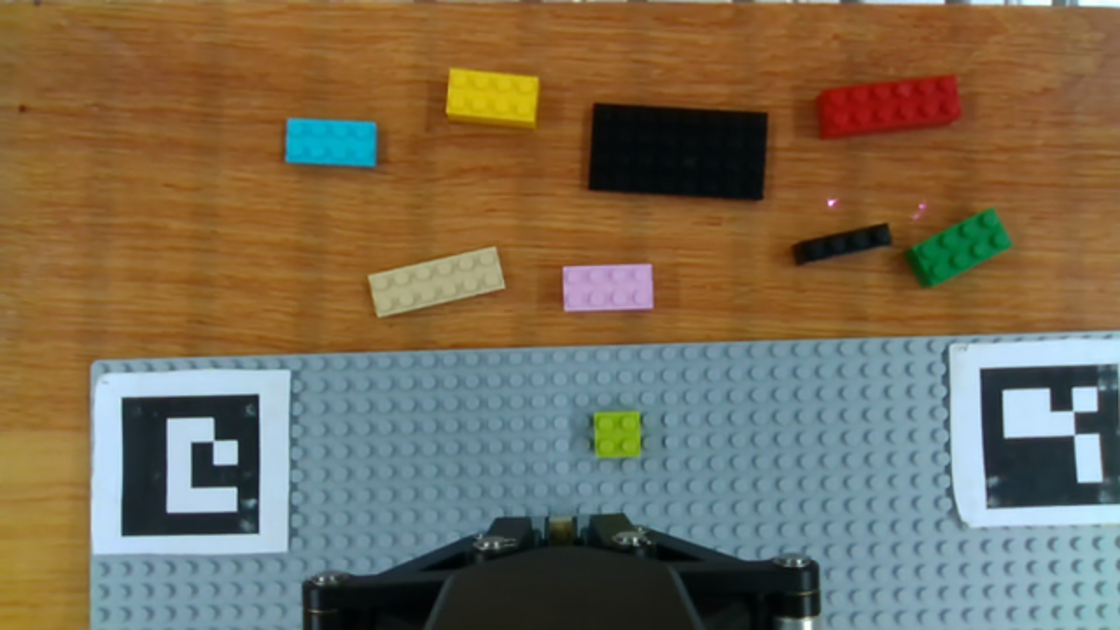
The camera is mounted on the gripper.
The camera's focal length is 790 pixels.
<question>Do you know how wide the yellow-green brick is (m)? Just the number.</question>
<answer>0.016</answer>
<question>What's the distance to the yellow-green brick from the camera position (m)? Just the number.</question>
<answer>0.278</answer>
